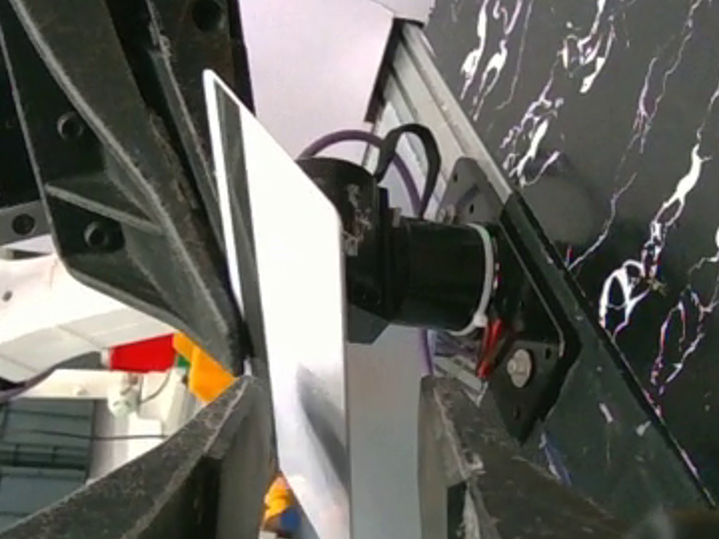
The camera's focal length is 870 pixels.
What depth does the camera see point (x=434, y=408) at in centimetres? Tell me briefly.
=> The camera depth at point (x=434, y=408) is 12.3 centimeters.
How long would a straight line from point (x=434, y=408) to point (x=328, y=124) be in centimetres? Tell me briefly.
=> From point (x=434, y=408) to point (x=328, y=124) it is 66.4 centimeters.
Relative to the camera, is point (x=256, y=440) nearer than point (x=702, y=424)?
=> yes
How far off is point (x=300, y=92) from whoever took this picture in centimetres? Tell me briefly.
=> Looking through the camera, point (x=300, y=92) is about 74.7 centimeters away.
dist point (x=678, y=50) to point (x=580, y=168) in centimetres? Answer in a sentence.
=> The vector from point (x=678, y=50) to point (x=580, y=168) has a length of 8.1 centimeters.
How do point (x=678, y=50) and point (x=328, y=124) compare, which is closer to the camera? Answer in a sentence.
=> Looking at point (x=678, y=50) and point (x=328, y=124), the camera sits closer to point (x=678, y=50).
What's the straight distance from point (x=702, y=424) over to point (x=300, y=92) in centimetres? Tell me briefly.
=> Point (x=702, y=424) and point (x=300, y=92) sit about 51.0 centimeters from each other.
